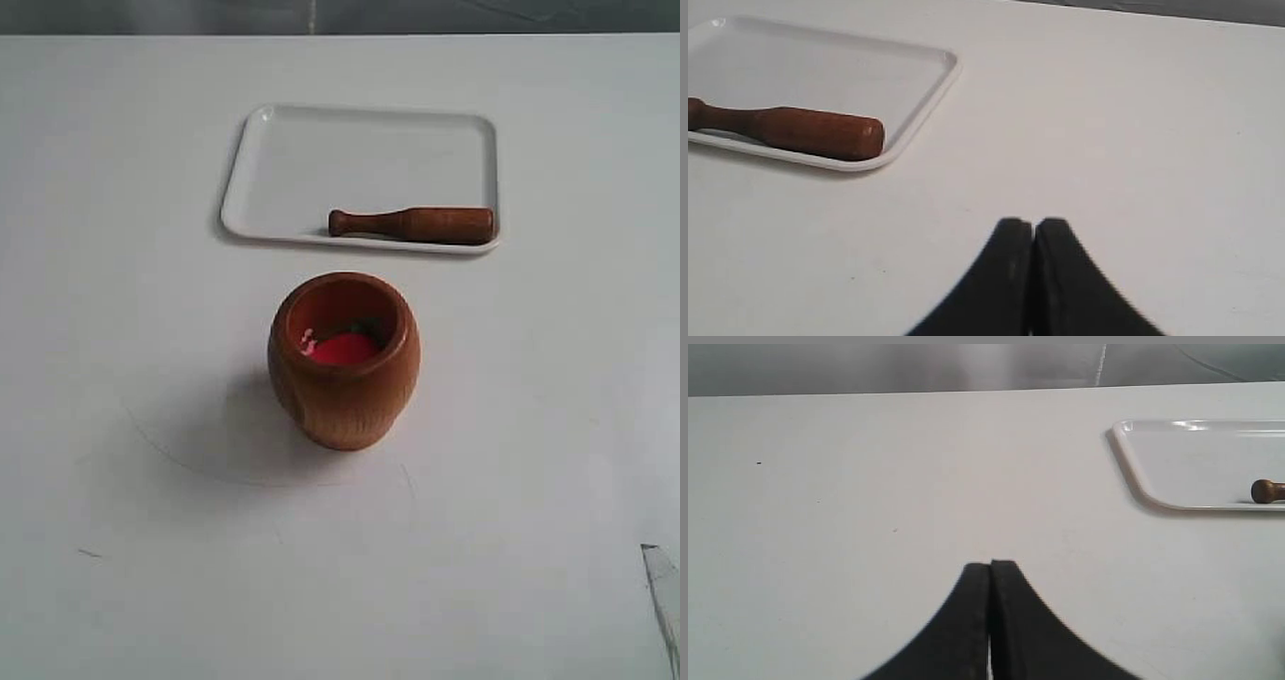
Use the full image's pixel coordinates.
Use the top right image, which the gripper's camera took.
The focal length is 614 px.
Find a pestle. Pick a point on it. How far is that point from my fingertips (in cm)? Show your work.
Where the fingertips would meet: pixel (1031, 295), depth ≈ 12.0 cm
Pestle: pixel (781, 126), depth ≈ 43.7 cm
Forward = object depth − fingertip depth = 43.7 − 12.0 = 31.7 cm
Right of the fingertips ≈ -17.3 cm
Down from the fingertips ≈ -3.1 cm
Straight-line distance = √(forward² + right² + down²) = √(31.7² + (-17.3)² + (-3.1)²) = 36.2 cm
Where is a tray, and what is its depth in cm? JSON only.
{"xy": [788, 55], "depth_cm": 57.3}
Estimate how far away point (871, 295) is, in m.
0.34
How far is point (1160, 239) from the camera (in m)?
0.40
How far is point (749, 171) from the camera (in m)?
0.42
